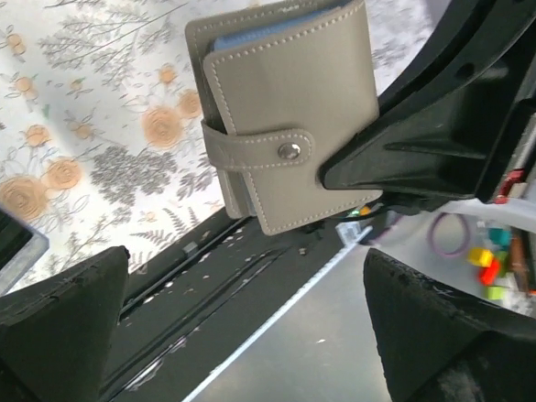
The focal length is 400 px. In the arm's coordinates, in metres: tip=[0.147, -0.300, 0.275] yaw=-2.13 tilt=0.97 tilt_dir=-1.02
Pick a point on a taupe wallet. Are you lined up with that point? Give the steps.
Taupe wallet: pixel (279, 54)
Going straight down, the gripper lands at: (94, 215)
Error right in the image ≈ 0.019 m
Error up in the image ≈ 0.080 m
Image right, in the arm's axes = (cos(yaw), sin(yaw)) = (cos(-2.13), sin(-2.13)) = (-0.531, -0.848)
Image up, in the arm's axes = (-sin(yaw), cos(yaw)) = (0.848, -0.531)
Move = error right × image right + error up × image up = 0.019 × (-0.531, -0.848) + 0.080 × (0.848, -0.531) = (0.058, -0.059) m
New position = tip + move = (0.147, -0.300) + (0.058, -0.059) = (0.205, -0.359) m
Length of the move = √(0.058² + (-0.059)²) = 0.083 m
Lined up (within 0.02 m)? 0.083 ≥ 0.02, so no
